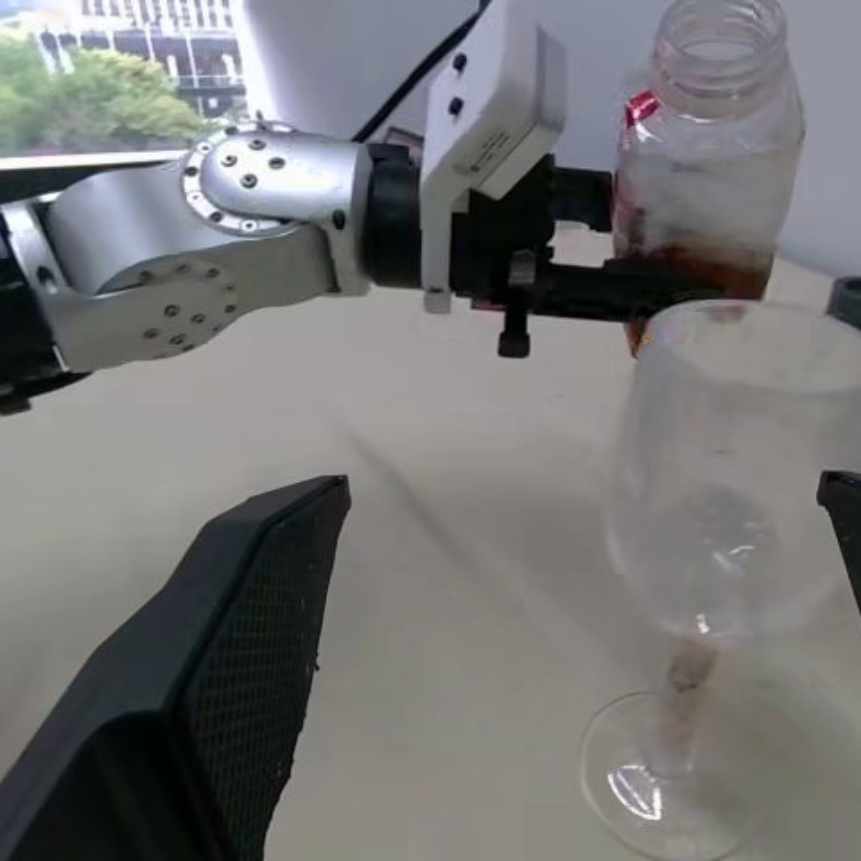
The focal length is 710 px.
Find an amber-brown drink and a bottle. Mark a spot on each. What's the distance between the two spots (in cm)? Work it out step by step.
Amber-brown drink: at (741, 280), depth ~ 26.1 cm
Bottle: at (704, 144), depth ~ 22.4 cm
Offset in the image plane ~ 4.3 cm
Depth offset = 26.1 - 22.4 = 3.7 cm
Straight-line distance = sqrt(offset in the image plane**2 + depth offset**2) = sqrt(4.3**2 + 3.7**2) = 5.7 cm
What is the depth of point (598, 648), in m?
0.305
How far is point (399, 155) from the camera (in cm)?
26.5
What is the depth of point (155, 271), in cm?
24.0
